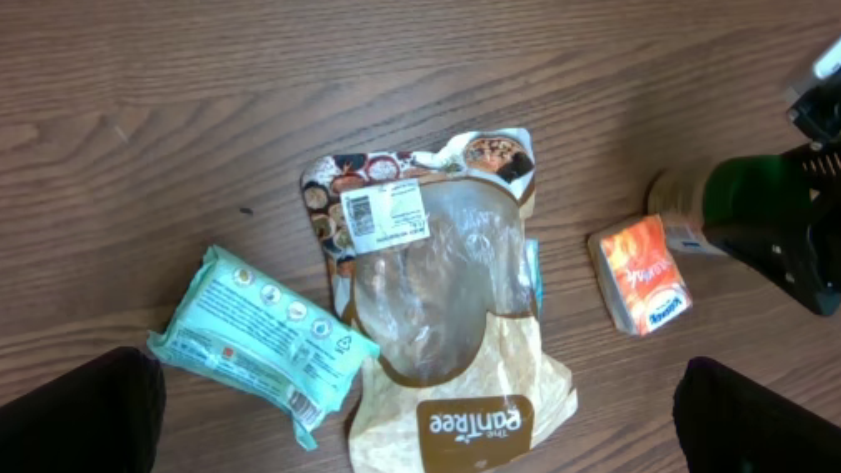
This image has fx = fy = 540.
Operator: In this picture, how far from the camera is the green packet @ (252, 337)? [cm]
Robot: 32.2 cm from the camera.
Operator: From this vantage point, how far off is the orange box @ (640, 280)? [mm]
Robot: It's about 380 mm away.
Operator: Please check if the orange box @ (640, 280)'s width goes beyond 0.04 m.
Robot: Yep
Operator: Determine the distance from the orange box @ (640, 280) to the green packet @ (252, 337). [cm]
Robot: Looks like 26.3 cm.
